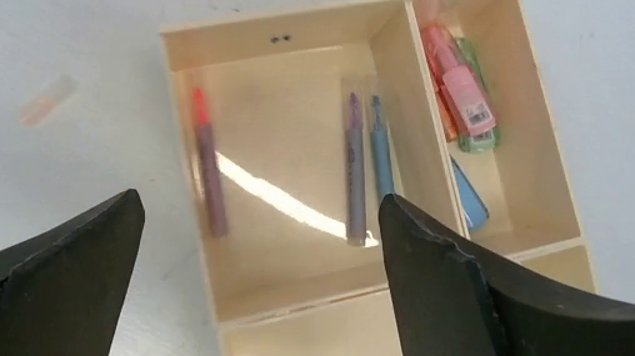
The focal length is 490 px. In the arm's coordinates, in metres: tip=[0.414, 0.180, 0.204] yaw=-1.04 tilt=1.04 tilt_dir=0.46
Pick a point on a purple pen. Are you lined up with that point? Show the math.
Purple pen: pixel (356, 179)
Where the gripper would land, going straight down: (237, 214)
Error right in the image: about 0.081 m
Error up in the image: about 0.025 m
Image right, in the arm's axes = (cos(yaw), sin(yaw)) = (cos(-1.04), sin(-1.04)) = (0.506, -0.862)
Image up, in the arm's axes = (-sin(yaw), cos(yaw)) = (0.862, 0.506)
Move = error right * image right + error up * image up = 0.081 * (0.506, -0.862) + 0.025 * (0.862, 0.506) = (0.063, -0.057) m
Target = tip + move = (0.414, 0.180) + (0.063, -0.057) = (0.477, 0.123) m
Length of the move = sqrt(0.063^2 + (-0.057)^2) = 0.085 m
Lined up (within 0.02 m)? 0.085 >= 0.02, so no
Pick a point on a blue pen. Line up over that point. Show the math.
Blue pen: pixel (381, 149)
Where the gripper would land, going straight down: (237, 214)
Error right in the image: about 0.099 m
Error up in the image: about 0.046 m
Image right, in the arm's axes = (cos(yaw), sin(yaw)) = (cos(-1.04), sin(-1.04)) = (0.506, -0.862)
Image up, in the arm's axes = (-sin(yaw), cos(yaw)) = (0.862, 0.506)
Move = error right * image right + error up * image up = 0.099 * (0.506, -0.862) + 0.046 * (0.862, 0.506) = (0.090, -0.062) m
Target = tip + move = (0.414, 0.180) + (0.090, -0.062) = (0.504, 0.118) m
Length of the move = sqrt(0.090^2 + (-0.062)^2) = 0.109 m
Lined up already (within 0.02 m)? 0.109 >= 0.02, so no
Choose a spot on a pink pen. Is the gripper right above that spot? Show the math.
Pink pen: pixel (464, 95)
Where the gripper would land, going straight down: (237, 214)
Error right in the image: about 0.154 m
Error up in the image: about 0.082 m
Image right, in the arm's axes = (cos(yaw), sin(yaw)) = (cos(-1.04), sin(-1.04)) = (0.506, -0.862)
Image up, in the arm's axes = (-sin(yaw), cos(yaw)) = (0.862, 0.506)
Move = error right * image right + error up * image up = 0.154 * (0.506, -0.862) + 0.082 * (0.862, 0.506) = (0.149, -0.091) m
Target = tip + move = (0.414, 0.180) + (0.149, -0.091) = (0.563, 0.089) m
Length of the move = sqrt(0.149^2 + (-0.091)^2) = 0.175 m
Lined up (within 0.02 m)? 0.175 >= 0.02, so no
